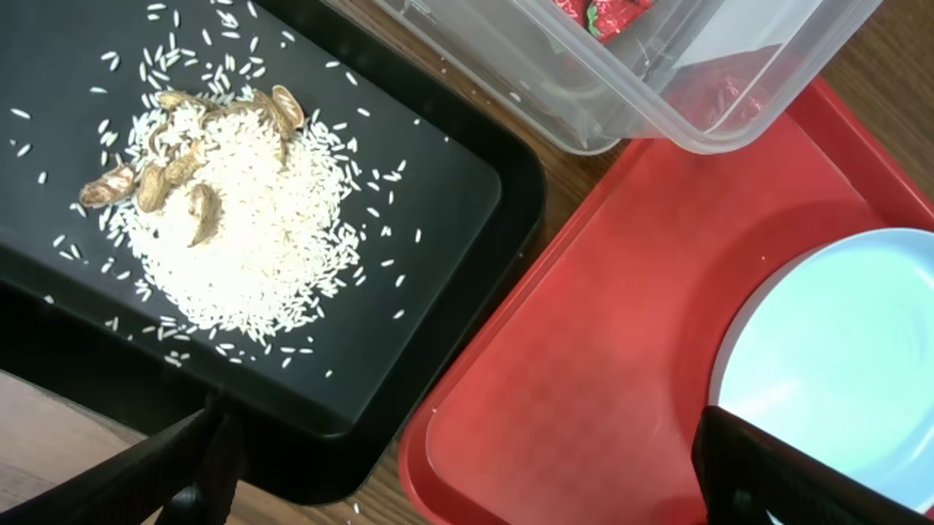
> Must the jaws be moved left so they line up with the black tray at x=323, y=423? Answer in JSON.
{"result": true}
